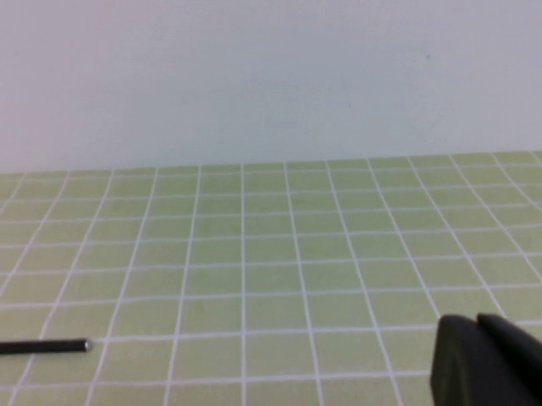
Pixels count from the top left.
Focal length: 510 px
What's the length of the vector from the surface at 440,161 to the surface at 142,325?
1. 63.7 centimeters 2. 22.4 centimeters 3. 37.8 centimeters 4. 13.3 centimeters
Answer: 3
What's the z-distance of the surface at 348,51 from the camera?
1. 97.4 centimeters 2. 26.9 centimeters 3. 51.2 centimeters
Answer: 3
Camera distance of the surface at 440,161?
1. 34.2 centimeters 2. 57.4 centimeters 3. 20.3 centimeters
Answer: 2
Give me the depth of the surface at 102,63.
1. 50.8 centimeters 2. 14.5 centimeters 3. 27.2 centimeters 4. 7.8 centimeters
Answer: 1
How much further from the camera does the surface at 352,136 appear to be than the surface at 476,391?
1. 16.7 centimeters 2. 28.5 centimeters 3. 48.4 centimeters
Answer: 3
